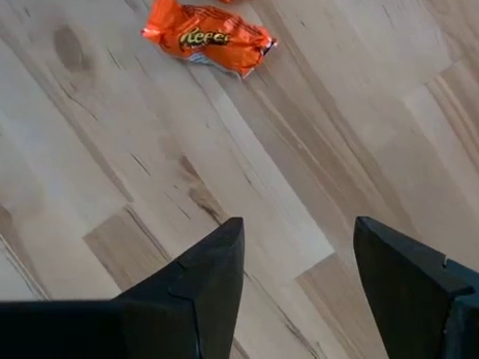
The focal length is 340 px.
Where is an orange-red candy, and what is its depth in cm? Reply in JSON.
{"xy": [202, 34], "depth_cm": 19.0}
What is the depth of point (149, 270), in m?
0.22
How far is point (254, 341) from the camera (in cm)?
22.2
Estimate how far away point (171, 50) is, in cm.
19.6
